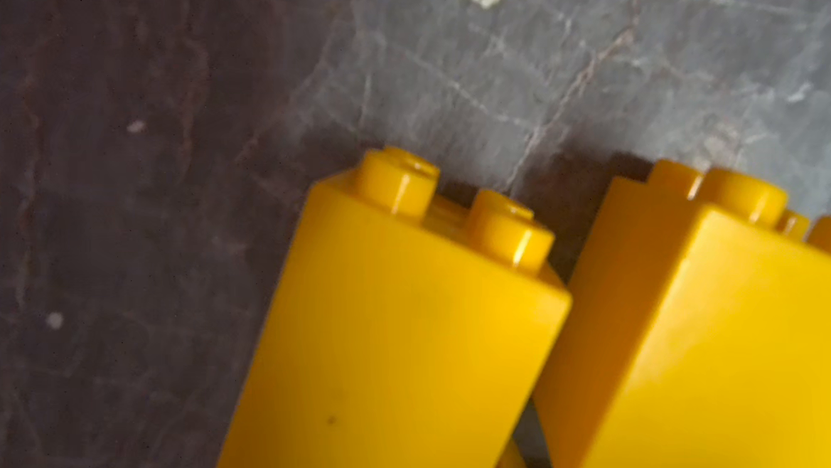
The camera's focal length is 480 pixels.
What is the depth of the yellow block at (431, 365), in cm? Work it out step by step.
Actual size ≈ 3.2 cm
Endpoints: (271, 304), (526, 402)
Apparent size = √((526 − 271)² + (402 − 304)²) = 273 px
Distance = focal length × actual size ÷ apparent size = 480 × 3.2 ÷ 273 = 5.6 cm
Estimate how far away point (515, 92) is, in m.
0.080
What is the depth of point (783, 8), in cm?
7.7
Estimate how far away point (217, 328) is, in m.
0.089
